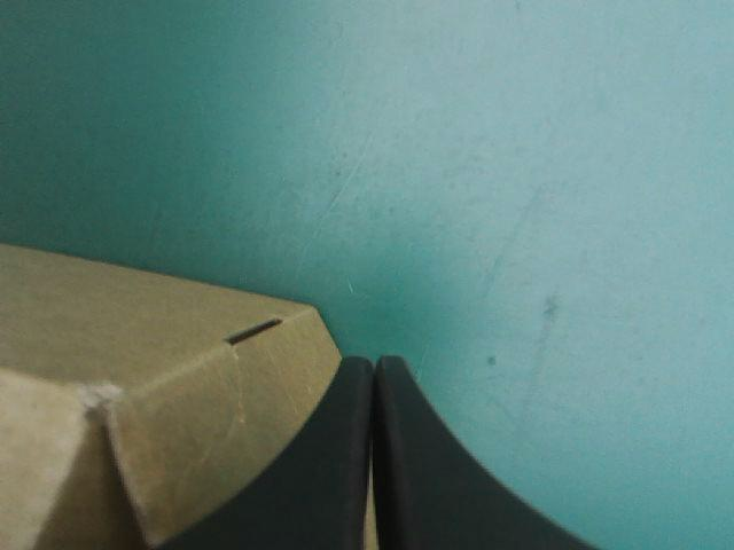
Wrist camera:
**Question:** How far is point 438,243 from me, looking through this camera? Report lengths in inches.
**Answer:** Looks like 10.6 inches.

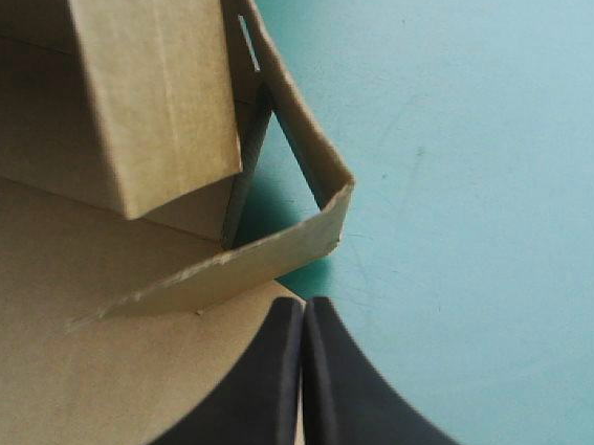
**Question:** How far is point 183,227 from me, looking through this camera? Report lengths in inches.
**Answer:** Looks like 13.9 inches.

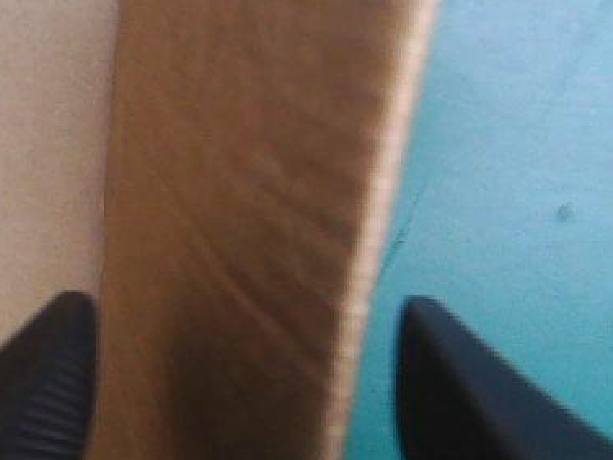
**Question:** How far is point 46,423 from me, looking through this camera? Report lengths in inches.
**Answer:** Looks like 3.8 inches.

